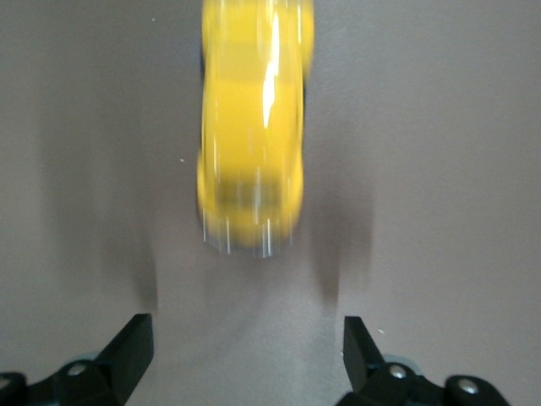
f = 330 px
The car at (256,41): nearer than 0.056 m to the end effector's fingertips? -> No.
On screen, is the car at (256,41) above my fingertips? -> Yes.
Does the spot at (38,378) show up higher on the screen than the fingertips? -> No.
